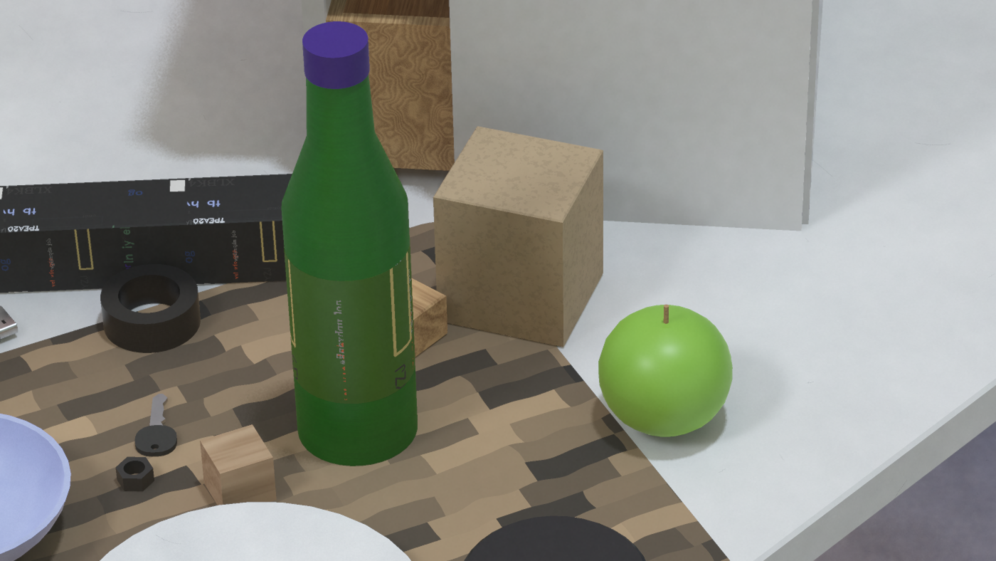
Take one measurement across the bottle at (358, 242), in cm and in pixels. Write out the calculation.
True span: about 5.9 cm
Opposite edges: (284, 246), (409, 240)
Apparent span = sqrt((409 - 284)^2 + (246 - 240)^2) = 125 px
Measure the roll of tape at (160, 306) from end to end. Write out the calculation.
True span: about 5.0 cm
Opposite edges: (101, 313), (198, 303)
Apparent span = sqrt((198 - 101)^2 + (313 - 303)^2) = 98 px
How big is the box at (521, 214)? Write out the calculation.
True span: about 10.2 cm
Opposite edges: (499, 333), (536, 137)
Apparent span = sqrt((536 - 499)^2 + (333 - 137)^2) = 199 px
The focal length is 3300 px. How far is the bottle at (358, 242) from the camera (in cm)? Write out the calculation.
Depth = focal length * true span / apparent span = 3300 * 5.9 / 125 = 155.8 cm
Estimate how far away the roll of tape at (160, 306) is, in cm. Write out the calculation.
Depth = focal length * true span / apparent span = 3300 * 5.0 / 98 = 168.4 cm
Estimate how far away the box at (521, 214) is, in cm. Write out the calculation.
Depth = focal length * true span / apparent span = 3300 * 10.2 / 199 = 169.1 cm
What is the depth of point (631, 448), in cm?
163.1
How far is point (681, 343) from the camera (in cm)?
160.2
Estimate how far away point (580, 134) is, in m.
1.75
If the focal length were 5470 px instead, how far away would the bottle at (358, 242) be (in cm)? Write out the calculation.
Depth = focal length * true span / apparent span = 5470 * 5.9 / 125 = 258.2 cm
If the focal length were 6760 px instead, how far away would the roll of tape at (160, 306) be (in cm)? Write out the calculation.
Depth = focal length * true span / apparent span = 6760 * 5.0 / 98 = 344.9 cm
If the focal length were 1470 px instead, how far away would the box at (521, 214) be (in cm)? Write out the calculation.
Depth = focal length * true span / apparent span = 1470 * 10.2 / 199 = 75.3 cm
